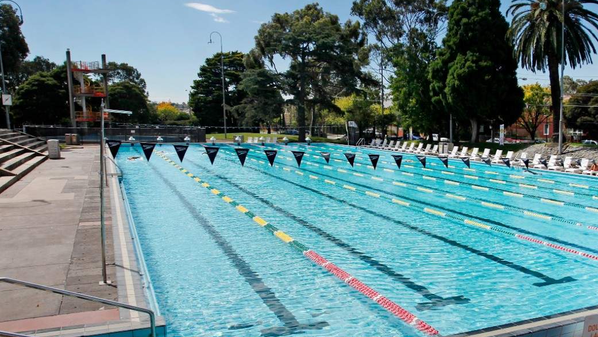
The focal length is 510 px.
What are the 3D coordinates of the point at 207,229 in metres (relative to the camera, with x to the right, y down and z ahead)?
(-1.98, 1.40, 11.98)

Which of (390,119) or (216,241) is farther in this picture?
(390,119)

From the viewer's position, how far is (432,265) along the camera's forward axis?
29.0 ft

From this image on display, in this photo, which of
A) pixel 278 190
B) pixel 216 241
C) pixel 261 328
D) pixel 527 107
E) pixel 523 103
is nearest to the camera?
pixel 261 328

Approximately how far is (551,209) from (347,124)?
1314 inches

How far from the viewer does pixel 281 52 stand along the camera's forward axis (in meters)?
48.3

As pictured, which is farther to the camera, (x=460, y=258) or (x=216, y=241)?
(x=216, y=241)

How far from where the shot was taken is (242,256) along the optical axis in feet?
31.8

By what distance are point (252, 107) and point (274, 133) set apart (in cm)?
497

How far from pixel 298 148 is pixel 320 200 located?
2438 centimetres

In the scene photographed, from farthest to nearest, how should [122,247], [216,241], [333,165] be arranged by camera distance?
1. [333,165]
2. [216,241]
3. [122,247]

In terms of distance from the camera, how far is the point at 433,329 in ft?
20.1

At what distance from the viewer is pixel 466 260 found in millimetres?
9030

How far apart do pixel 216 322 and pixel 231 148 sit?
106 ft

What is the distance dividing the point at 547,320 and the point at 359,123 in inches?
1953

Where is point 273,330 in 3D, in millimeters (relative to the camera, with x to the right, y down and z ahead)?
(-289, 1992, 6307)

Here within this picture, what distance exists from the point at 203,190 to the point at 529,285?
12.5m

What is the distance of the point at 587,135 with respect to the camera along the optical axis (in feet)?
161

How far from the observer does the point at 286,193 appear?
1760 centimetres

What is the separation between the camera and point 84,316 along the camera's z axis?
5714mm

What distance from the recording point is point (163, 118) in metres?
83.4

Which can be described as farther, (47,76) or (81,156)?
(47,76)

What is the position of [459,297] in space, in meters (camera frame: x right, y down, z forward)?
(2.37, 1.90, 7.22)
